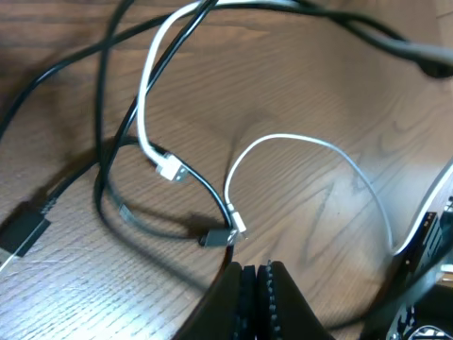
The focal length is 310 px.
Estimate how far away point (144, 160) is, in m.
0.208
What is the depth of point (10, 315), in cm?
15.4
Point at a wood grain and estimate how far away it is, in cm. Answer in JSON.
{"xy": [270, 74], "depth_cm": 30.2}
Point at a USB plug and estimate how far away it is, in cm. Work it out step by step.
Position in the image: (16, 237)
Edges: (0, 231), (24, 255)
Span in the image = sqrt((24 - 0)^2 + (255 - 231)^2) = 34 px
True span: about 1.6 cm
Depth = focal length * true span / span in the image = 310 * 1.6 / 34 = 14.6 cm
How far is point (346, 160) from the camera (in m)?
0.396
